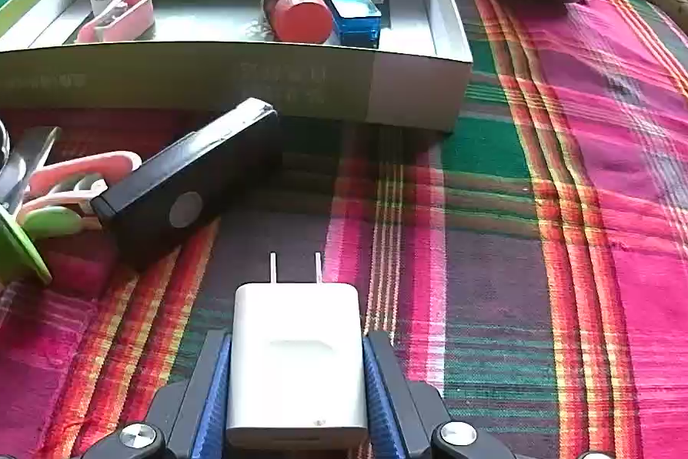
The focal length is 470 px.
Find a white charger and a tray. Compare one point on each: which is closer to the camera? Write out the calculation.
White charger: pixel (296, 364), depth ~ 10.6 cm
Tray: pixel (211, 78), depth ~ 18.0 cm
Depths: 10.6 < 18.0
Closer to the camera: white charger
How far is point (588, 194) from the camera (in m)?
0.164
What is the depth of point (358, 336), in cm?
11.3
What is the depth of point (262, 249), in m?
0.152
